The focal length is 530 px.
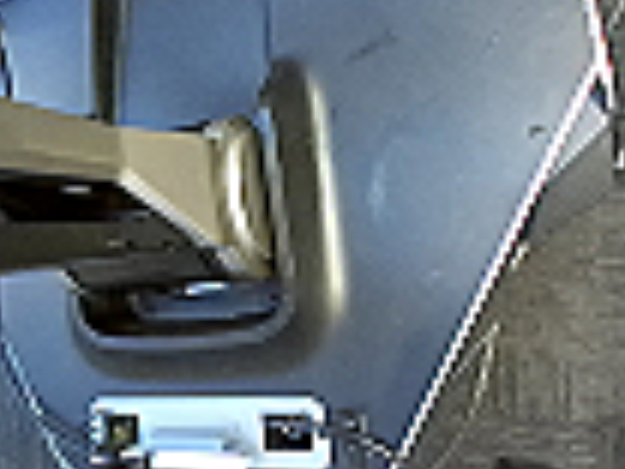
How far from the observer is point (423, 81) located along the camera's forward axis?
41.4 cm

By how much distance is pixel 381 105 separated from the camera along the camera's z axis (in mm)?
420

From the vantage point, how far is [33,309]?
49.6cm

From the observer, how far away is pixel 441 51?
41.3 cm

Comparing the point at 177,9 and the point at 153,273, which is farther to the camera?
the point at 177,9

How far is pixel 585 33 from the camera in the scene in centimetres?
38.7

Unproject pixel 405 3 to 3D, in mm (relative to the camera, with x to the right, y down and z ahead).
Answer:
(72, -182, 424)

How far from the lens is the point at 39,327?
0.49 meters

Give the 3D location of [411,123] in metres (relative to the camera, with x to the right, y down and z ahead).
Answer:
(0.073, -0.085, 0.413)

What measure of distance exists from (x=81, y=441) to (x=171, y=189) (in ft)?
0.97

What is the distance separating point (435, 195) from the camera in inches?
15.88

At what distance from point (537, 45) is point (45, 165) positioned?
0.34 metres

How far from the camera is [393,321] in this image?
0.40 m

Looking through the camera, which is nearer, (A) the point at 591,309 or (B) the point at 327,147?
(B) the point at 327,147

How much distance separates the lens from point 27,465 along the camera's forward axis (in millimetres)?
846

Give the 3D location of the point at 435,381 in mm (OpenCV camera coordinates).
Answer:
(86, 105, 393)

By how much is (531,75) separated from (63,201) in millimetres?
329

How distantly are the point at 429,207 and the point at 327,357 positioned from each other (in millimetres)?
137

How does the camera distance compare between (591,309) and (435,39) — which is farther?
(591,309)

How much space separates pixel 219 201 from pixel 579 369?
1.582ft

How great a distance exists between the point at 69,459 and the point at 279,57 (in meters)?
0.42
